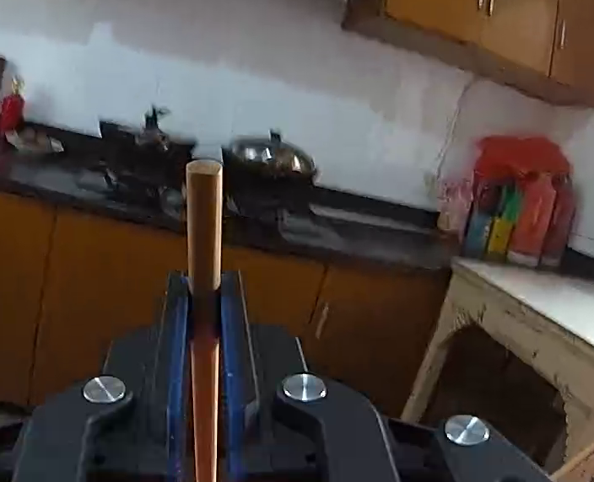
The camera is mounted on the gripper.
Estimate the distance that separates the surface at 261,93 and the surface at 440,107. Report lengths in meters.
0.75
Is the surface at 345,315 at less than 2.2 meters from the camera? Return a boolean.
True
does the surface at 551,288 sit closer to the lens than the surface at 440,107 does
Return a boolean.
True
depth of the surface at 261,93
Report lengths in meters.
1.84
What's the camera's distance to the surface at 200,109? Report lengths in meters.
1.80
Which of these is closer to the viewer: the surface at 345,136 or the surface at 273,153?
surface at 273,153
